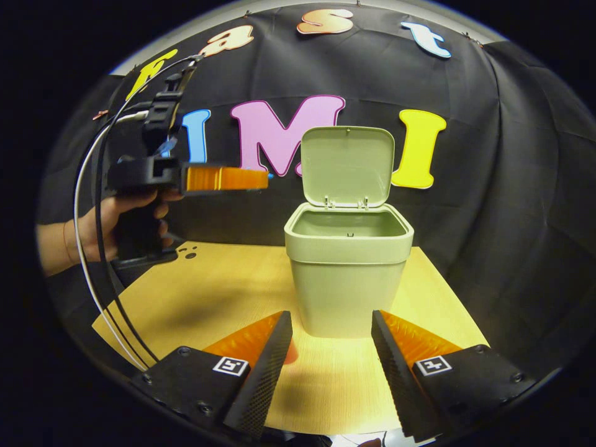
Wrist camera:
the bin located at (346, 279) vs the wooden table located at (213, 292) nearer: The bin
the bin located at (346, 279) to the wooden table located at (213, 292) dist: 0.47 metres
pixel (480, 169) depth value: 0.46 metres
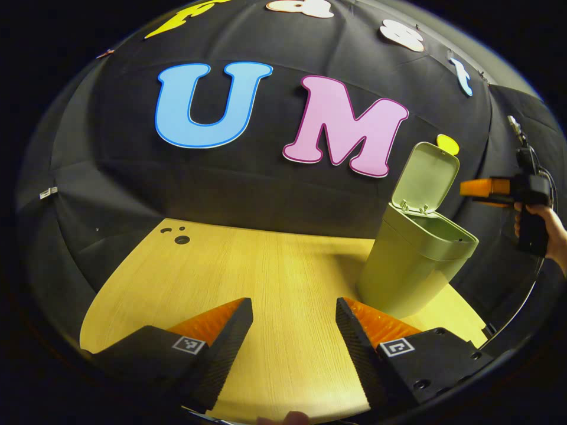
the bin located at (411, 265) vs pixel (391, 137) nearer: The bin located at (411, 265)
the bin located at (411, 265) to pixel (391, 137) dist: 0.44 metres
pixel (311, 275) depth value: 0.50 metres
